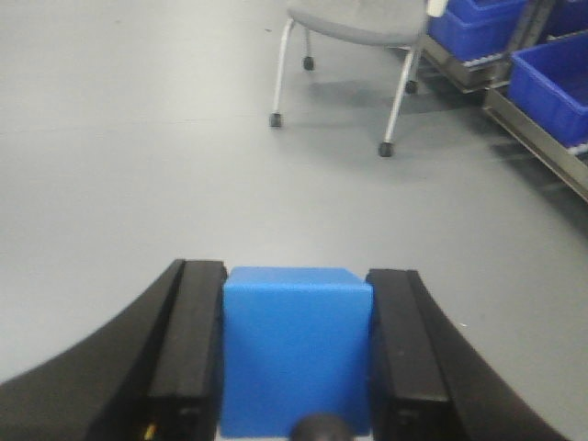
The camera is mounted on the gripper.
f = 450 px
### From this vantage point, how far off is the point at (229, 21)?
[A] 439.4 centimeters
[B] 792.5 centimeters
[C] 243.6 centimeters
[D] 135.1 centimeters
C

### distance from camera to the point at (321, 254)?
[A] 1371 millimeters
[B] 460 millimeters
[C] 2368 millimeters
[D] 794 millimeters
A

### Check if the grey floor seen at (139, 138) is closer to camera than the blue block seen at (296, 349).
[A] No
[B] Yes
A

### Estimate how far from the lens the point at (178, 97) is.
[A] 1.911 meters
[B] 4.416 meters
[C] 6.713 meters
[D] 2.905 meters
A

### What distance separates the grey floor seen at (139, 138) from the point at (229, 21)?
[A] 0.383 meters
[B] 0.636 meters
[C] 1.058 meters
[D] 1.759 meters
C

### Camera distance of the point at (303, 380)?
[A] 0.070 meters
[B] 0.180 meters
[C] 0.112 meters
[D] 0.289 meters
C

